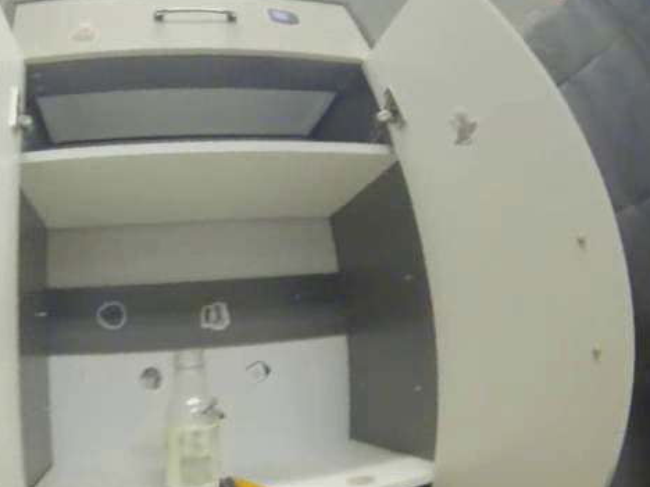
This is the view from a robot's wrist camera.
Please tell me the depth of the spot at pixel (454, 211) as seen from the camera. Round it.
51 cm
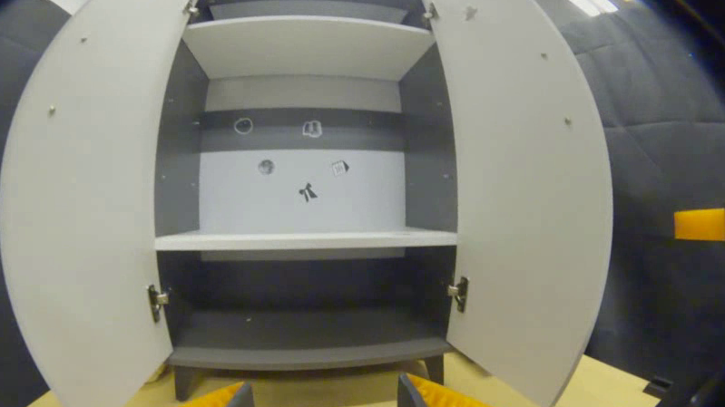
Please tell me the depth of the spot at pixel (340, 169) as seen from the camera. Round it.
71 cm
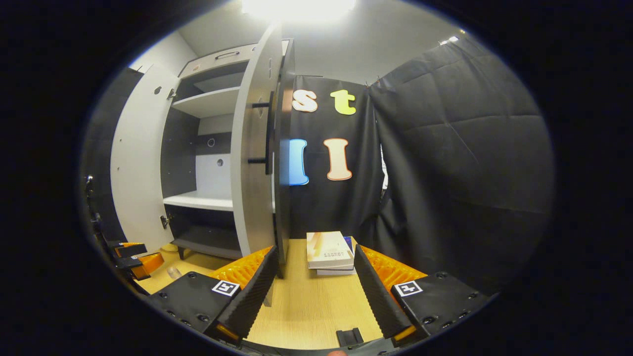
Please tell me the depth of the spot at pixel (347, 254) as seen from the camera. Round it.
52 cm
